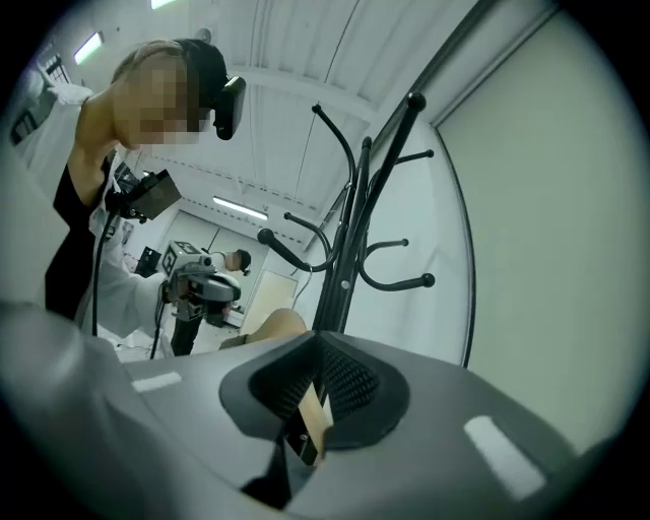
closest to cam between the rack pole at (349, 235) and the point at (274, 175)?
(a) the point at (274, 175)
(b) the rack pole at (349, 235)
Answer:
(b) the rack pole at (349, 235)
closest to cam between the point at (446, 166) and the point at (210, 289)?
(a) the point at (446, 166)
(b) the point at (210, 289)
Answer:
(b) the point at (210, 289)
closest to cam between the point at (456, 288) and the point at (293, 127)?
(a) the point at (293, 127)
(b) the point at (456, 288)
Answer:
(b) the point at (456, 288)
